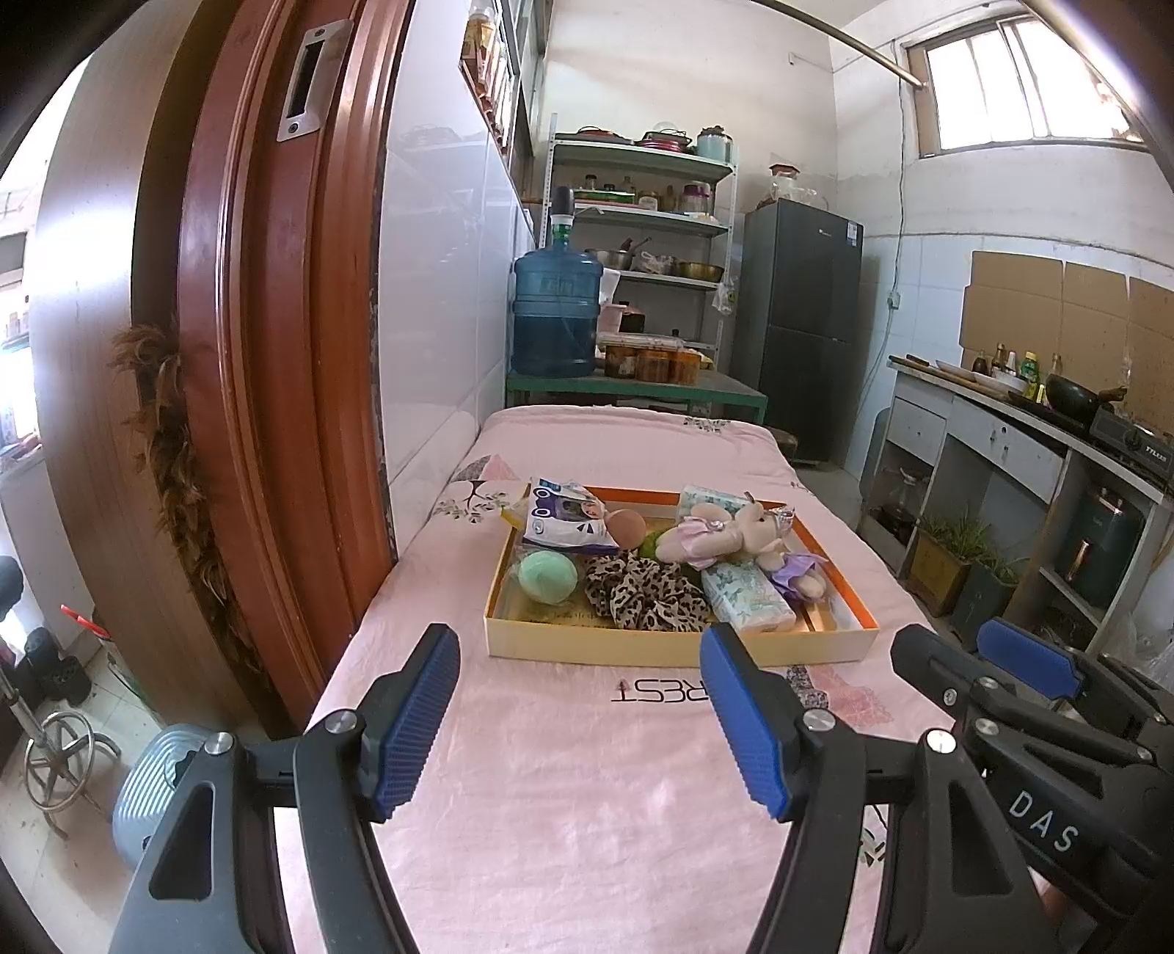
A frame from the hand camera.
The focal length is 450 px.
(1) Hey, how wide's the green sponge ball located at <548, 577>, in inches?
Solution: 1.9 inches
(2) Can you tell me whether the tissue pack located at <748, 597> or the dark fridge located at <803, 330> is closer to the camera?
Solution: The tissue pack
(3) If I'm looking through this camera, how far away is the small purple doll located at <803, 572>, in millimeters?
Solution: 340 millimeters
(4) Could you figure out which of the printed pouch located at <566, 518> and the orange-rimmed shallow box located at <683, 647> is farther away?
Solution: The printed pouch
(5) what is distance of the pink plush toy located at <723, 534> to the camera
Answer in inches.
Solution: 13.9 inches
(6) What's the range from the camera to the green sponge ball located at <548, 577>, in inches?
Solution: 12.7 inches
